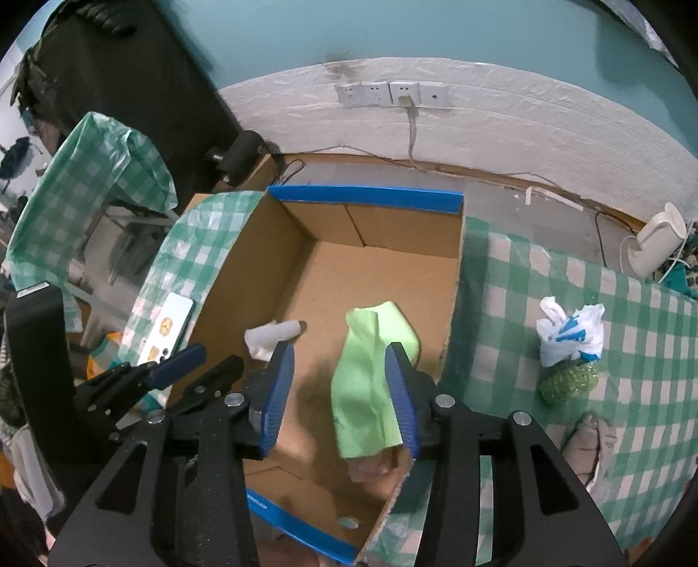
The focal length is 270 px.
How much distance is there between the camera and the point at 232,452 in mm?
57

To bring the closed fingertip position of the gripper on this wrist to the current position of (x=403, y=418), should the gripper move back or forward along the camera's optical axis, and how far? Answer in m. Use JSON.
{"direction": "back", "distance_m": 0.045}

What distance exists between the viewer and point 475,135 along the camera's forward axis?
2.085ft

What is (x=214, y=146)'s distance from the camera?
2.934ft

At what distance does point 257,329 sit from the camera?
0.31 meters

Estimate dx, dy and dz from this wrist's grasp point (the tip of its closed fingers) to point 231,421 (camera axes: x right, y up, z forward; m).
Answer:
(-0.033, -0.006, -0.060)

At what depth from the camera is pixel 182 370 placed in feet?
0.56

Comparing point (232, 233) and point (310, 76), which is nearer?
point (232, 233)

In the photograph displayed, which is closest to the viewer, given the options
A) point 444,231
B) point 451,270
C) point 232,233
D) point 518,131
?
point 444,231

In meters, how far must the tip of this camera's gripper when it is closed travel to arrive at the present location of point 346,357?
0.13

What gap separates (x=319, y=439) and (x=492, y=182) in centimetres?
87.6

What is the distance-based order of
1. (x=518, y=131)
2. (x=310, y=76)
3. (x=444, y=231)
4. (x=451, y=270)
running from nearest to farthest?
(x=444, y=231) < (x=451, y=270) < (x=518, y=131) < (x=310, y=76)

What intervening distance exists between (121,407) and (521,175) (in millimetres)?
1012

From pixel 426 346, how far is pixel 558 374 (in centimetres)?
15.8

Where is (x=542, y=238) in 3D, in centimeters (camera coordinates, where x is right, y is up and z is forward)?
(60.9, 13.0, 62.7)

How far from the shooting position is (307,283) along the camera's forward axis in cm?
35.4

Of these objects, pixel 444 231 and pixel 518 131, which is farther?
pixel 518 131

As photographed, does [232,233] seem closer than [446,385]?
No

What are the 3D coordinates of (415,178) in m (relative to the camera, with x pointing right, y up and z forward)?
(0.265, 0.352, 0.838)

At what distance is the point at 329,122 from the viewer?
0.82 metres

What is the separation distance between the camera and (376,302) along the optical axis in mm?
312

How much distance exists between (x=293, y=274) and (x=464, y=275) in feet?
0.73

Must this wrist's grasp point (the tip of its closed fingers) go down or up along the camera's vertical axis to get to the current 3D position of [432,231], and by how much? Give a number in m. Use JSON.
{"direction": "up", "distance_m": 0.090}

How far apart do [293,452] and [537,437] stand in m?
0.28

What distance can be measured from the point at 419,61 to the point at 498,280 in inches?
23.99

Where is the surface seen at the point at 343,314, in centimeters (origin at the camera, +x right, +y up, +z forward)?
(0.7, -3.8, 32.0)

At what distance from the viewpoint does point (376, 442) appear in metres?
0.21
